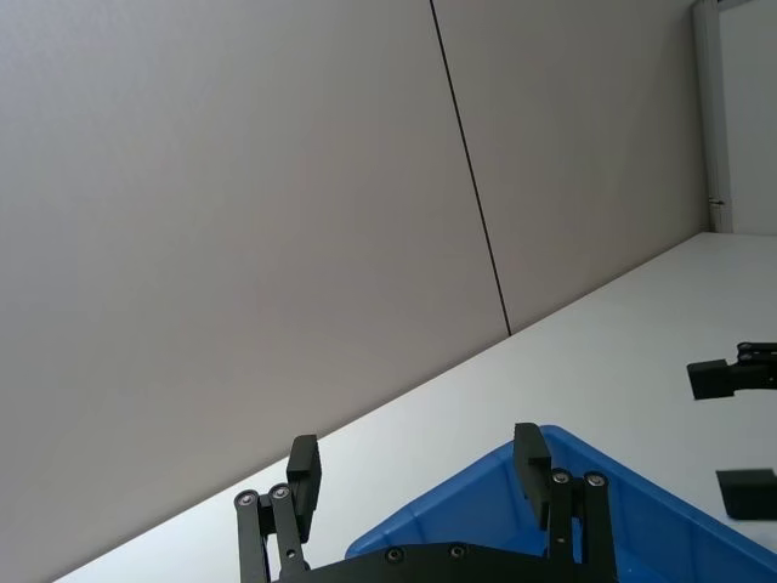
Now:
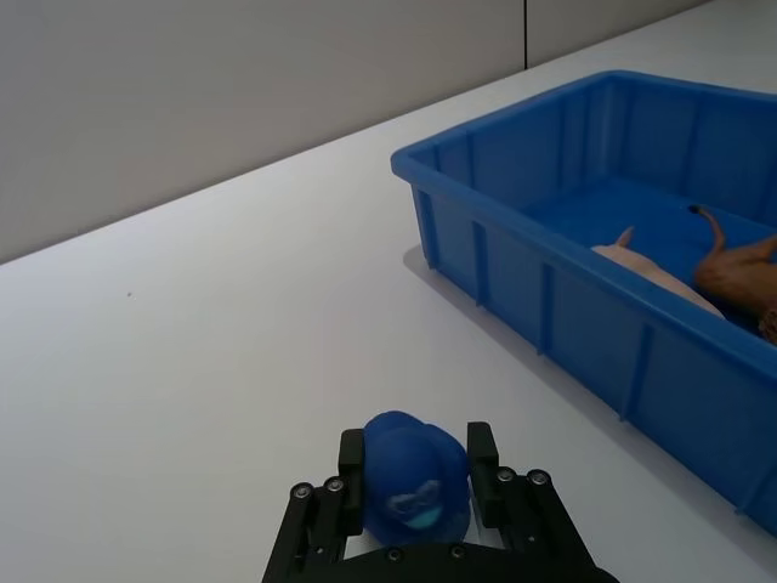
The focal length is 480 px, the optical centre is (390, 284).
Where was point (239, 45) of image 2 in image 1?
[248, 372]
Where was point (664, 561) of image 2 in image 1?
out of view
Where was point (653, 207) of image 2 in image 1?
hidden
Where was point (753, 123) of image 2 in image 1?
[665, 513]
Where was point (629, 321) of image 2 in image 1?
out of view
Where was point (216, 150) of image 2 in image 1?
[229, 457]
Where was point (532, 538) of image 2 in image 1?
on the gripper
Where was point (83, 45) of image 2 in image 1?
[120, 402]
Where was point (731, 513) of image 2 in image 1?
out of view
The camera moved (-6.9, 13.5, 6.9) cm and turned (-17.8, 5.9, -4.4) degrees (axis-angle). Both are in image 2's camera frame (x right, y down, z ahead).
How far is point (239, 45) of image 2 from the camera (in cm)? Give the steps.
Match in image 1: (248, 372)
Lens distortion: small
Without the rotation = (248, 372) rotated by (17.8, -5.9, 4.4) degrees = (192, 209)
Parallax in y = 209 - 45 = 164 px
Pixels from centre = 209 - 284 = -75 px
Depth = (focal length * move down - pixels from centre * move ahead) / parallax = (480 * 13.5 - (-75) * 6.9) / 164 = (6480 - (-517.5)) / 164 = 6997.5 / 164 = 42.7 cm
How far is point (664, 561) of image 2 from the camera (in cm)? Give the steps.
Match in image 1: out of view, so can't triangulate
Estimated depth: about 15.1 cm
